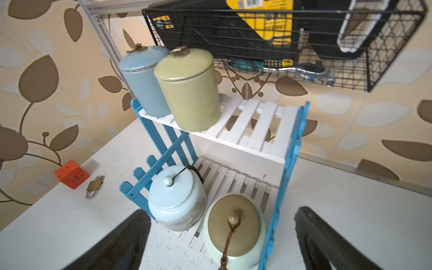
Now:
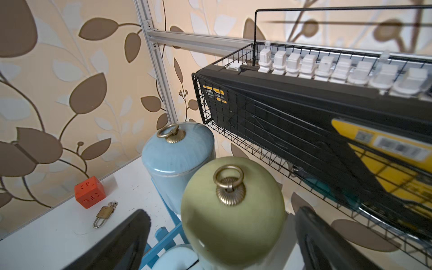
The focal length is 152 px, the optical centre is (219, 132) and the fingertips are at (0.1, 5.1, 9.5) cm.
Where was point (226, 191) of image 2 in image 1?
[178, 53]
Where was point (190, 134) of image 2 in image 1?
[151, 49]
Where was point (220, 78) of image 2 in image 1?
[163, 4]
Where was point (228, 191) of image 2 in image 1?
[179, 52]
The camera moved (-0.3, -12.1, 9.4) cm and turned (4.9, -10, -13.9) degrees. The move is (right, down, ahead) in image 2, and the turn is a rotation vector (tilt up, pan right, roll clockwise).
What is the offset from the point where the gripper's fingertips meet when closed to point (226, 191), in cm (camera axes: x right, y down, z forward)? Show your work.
Same point in image 1: (178, 53)
Lens distortion: small, but non-square pixels can throw off triangulation
Estimated depth ≈ 10.9 cm
Right of the camera ≈ 0.5 cm
Down from the camera ≈ 4.0 cm
Offset = (right, down, depth) − fingertips = (0.5, 4.0, 10.9) − (0.1, 5.1, 9.5) = (0.4, -1.1, 1.4) cm
If I closed now, would that point be between the fingertips? no
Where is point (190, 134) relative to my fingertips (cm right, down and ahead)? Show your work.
Same point in image 1: (151, 49)
Lens distortion: small, but non-square pixels can throw off triangulation
Estimated depth ≈ 16.7 cm
Right of the camera = (x − centre x) × depth ÷ focal length = (190 − 219) × 16.7 ÷ 152 = -3.2 cm
Down from the camera = (y − centre y) × depth ÷ focal length = (134 − 132) × 16.7 ÷ 152 = 0.2 cm
Offset = (right, down, depth) − fingertips = (-3.2, 0.2, 16.7) − (0.1, 5.1, 9.5) = (-3.3, -4.9, 7.2) cm
If I closed now, would that point be between the fingertips? no
